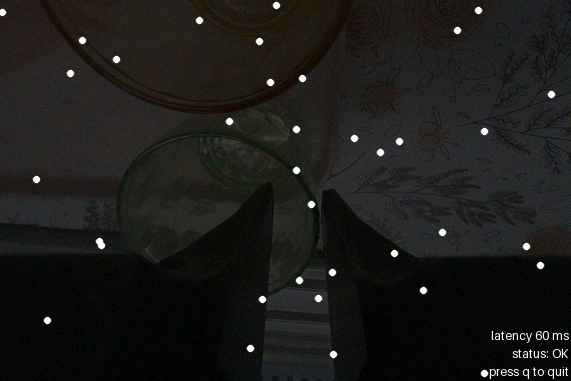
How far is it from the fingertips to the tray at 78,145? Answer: Distance is 14.0cm.
